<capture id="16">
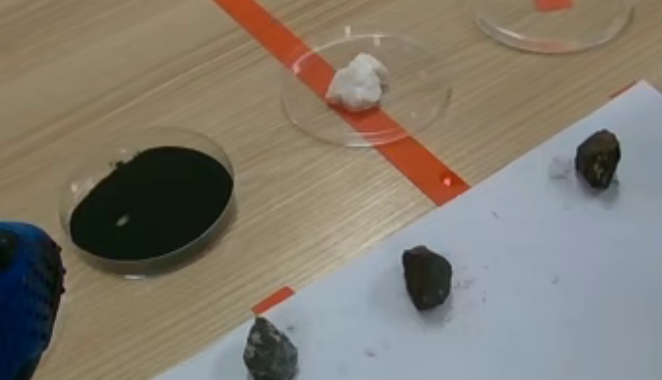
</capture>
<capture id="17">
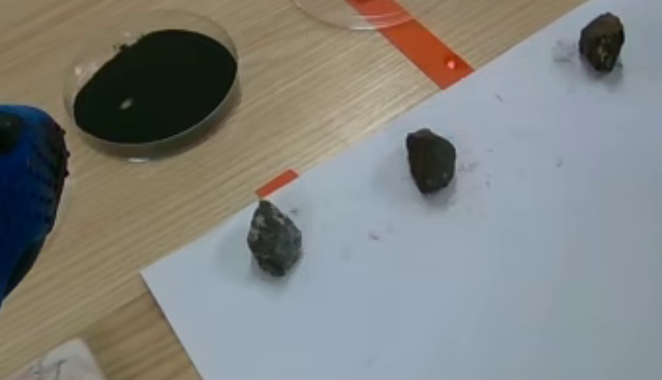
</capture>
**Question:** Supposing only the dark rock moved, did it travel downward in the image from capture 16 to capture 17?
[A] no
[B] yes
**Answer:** [A]

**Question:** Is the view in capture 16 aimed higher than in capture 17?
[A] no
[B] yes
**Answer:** [B]

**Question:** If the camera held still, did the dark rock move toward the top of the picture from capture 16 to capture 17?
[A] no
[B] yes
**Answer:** [B]

